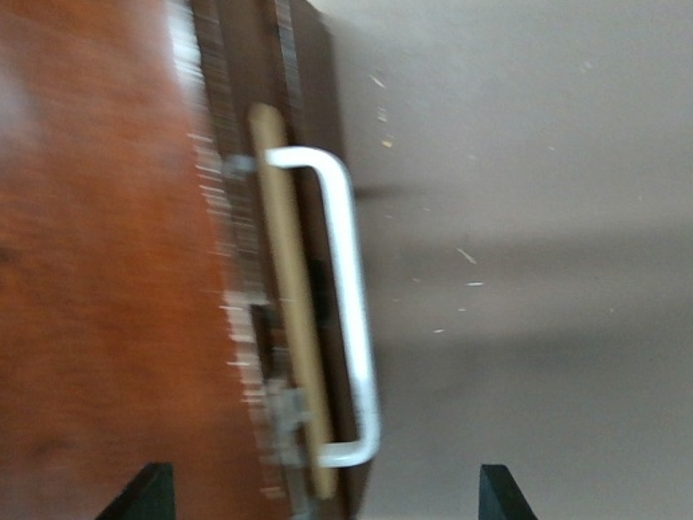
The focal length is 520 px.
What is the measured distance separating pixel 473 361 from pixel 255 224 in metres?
0.26

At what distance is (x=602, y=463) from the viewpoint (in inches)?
16.11

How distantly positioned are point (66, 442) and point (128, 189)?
124mm

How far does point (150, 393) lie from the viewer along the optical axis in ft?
0.71

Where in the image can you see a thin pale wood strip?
(288, 290)

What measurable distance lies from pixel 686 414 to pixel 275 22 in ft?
1.32

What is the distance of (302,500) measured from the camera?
237 mm

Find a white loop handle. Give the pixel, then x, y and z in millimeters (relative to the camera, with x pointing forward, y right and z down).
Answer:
(349, 303), at (244, 1, 21)

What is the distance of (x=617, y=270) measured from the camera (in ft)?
1.23

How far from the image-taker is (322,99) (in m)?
0.33

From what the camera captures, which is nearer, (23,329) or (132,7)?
(132,7)

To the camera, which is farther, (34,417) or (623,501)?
(623,501)

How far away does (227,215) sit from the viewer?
0.20 metres

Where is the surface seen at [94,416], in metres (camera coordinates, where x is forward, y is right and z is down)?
(0.227, -0.111, 0.069)

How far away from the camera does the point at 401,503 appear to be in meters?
0.45

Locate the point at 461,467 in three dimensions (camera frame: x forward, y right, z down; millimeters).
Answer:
(434, 99, 177)

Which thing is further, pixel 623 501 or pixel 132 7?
pixel 623 501

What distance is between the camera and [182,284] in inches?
7.96

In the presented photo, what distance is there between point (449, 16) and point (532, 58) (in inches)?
2.48
